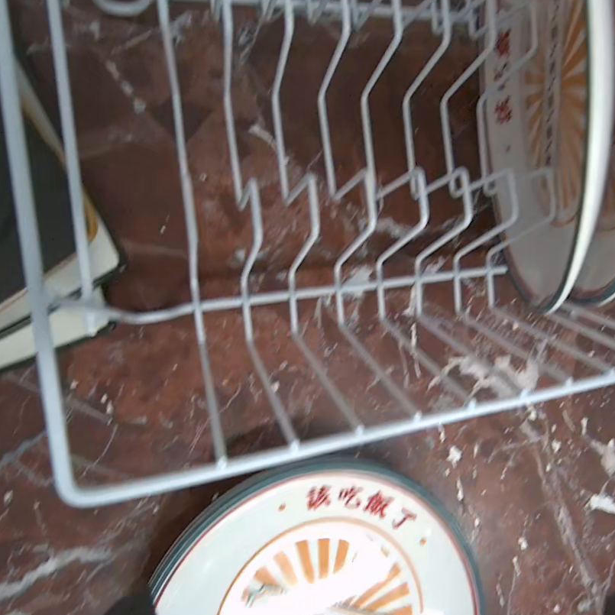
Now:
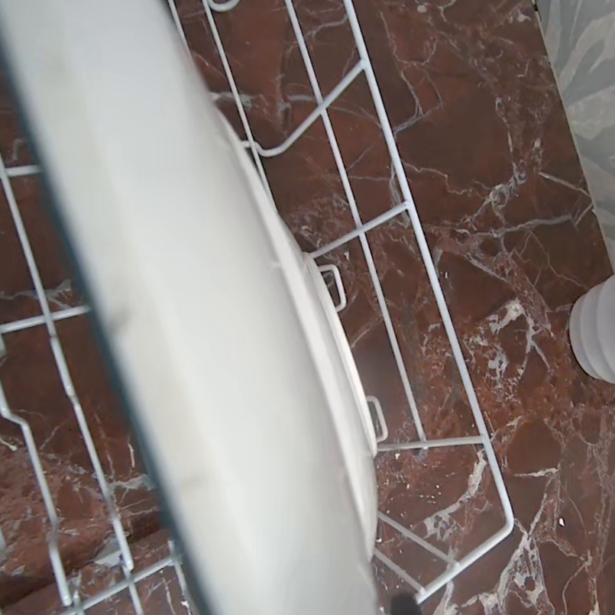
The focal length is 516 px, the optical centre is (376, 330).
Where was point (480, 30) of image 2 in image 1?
out of view
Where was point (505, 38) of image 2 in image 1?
out of view
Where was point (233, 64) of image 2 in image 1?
out of view
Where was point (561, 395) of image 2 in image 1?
out of view
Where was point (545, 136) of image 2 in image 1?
out of view
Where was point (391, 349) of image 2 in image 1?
out of view
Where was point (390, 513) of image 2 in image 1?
[606, 330]
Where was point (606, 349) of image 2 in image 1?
out of view
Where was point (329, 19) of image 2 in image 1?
out of view
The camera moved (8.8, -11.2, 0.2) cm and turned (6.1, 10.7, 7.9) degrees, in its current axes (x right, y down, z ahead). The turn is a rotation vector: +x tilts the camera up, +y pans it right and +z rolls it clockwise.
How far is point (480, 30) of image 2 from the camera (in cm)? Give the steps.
In image 1: out of view, so can't triangulate
Depth: about 54.7 cm
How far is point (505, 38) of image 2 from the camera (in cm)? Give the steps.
In image 1: out of view, so can't triangulate
Depth: about 56.7 cm
